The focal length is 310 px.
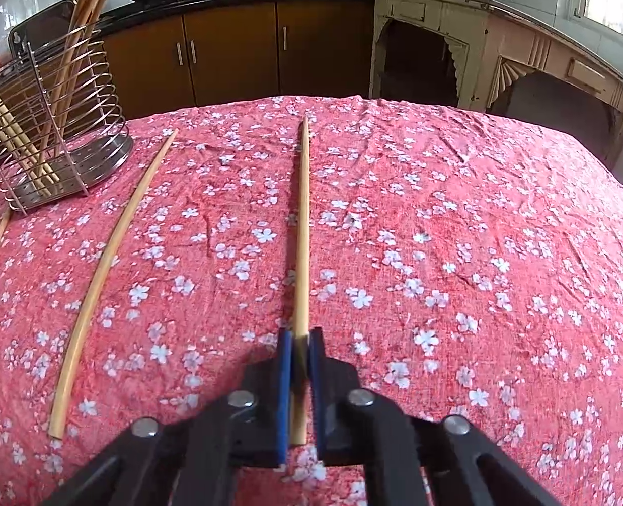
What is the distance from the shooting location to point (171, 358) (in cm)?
11.9

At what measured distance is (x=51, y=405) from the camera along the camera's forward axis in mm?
93

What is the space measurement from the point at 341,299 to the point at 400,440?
0.283 feet

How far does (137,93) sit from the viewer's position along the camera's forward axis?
1064 millimetres

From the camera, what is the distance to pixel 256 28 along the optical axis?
0.982 metres

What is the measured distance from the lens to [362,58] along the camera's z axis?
1.146 m

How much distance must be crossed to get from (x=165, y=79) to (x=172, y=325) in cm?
132.8

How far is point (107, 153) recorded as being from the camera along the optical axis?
0.710 ft

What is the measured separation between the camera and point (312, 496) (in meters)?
0.085

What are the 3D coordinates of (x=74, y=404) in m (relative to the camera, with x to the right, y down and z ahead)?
(-0.107, 0.068, 0.097)

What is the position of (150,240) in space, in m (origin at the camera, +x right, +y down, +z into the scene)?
(-0.095, -0.008, 0.166)

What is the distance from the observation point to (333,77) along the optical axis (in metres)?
1.203

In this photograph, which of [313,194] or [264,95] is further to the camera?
[264,95]

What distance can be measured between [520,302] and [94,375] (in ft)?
0.729

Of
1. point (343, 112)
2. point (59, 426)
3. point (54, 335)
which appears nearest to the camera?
point (59, 426)

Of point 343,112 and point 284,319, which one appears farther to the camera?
point 343,112

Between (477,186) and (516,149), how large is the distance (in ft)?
0.436
